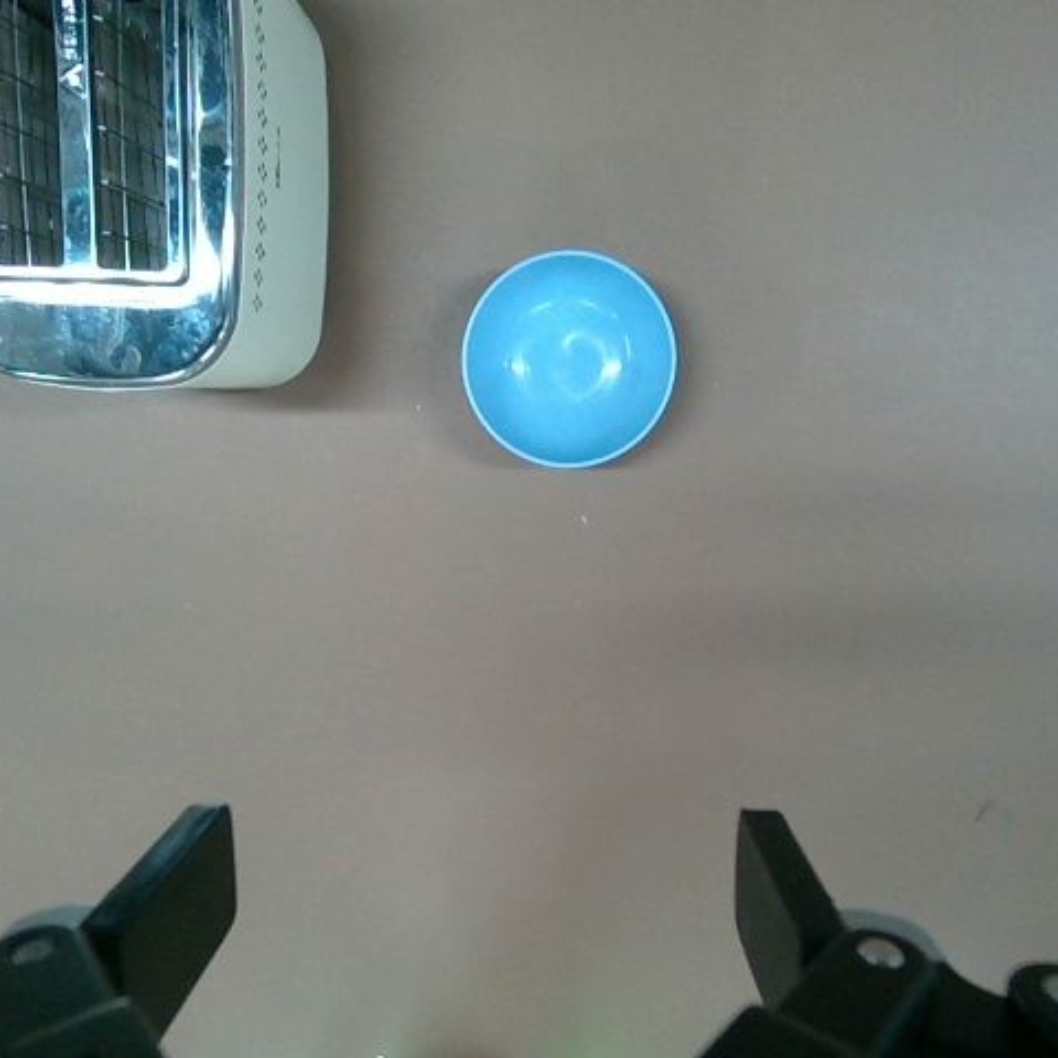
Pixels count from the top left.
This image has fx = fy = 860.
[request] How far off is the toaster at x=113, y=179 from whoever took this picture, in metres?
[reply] 0.415 metres.
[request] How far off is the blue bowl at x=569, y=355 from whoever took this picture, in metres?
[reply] 0.576 metres.
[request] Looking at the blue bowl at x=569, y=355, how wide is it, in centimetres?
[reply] 14.0 centimetres.
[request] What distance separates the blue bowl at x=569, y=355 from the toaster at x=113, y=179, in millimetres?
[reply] 285 millimetres.
